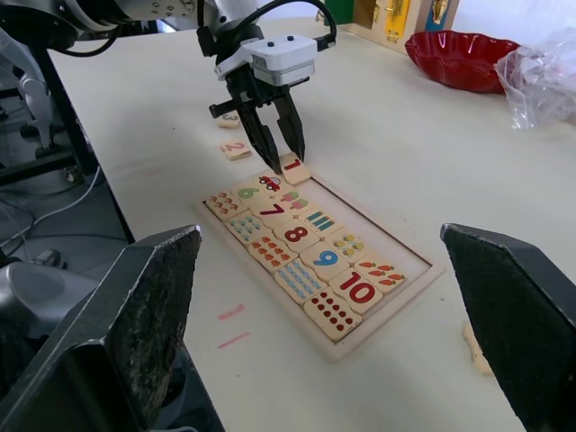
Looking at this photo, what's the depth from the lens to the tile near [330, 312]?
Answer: 25.4 cm
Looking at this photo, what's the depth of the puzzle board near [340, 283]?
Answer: 27.3 cm
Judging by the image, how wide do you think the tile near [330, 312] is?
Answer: 3.5 cm
